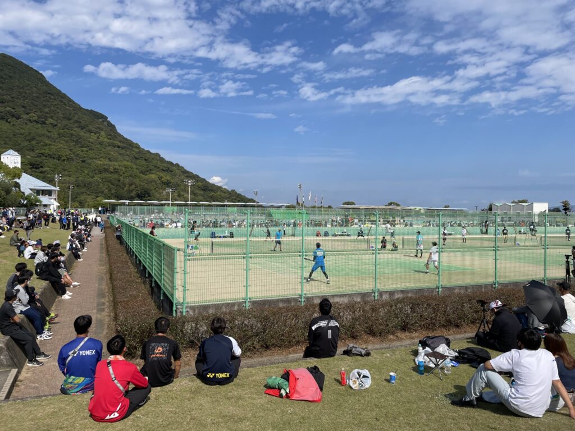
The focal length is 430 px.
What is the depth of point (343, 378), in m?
6.219
